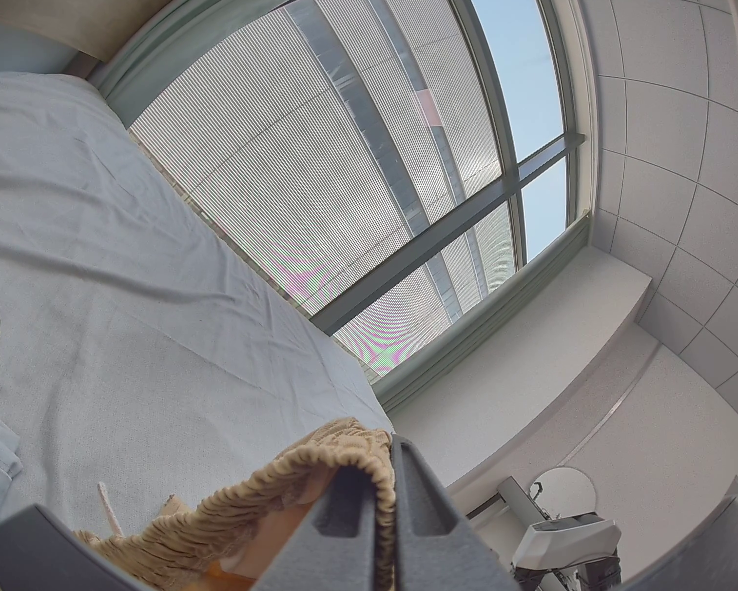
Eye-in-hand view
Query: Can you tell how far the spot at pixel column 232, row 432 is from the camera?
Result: 363 mm
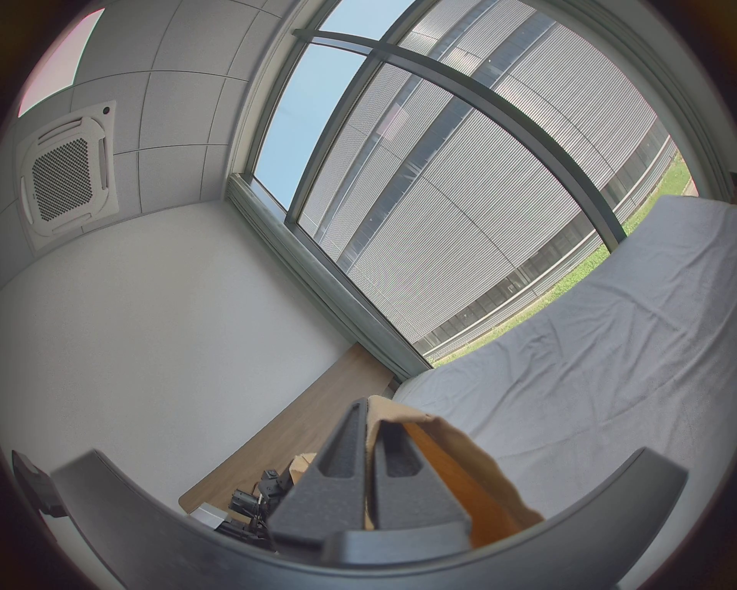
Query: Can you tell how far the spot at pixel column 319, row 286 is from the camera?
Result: 1452 mm
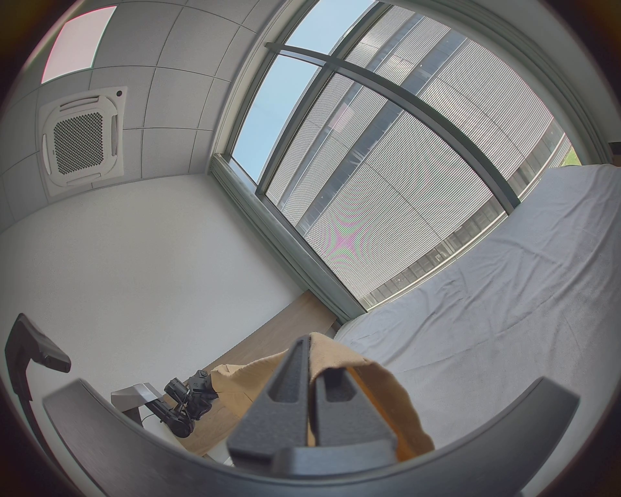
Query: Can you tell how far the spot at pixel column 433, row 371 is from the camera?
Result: 377 mm
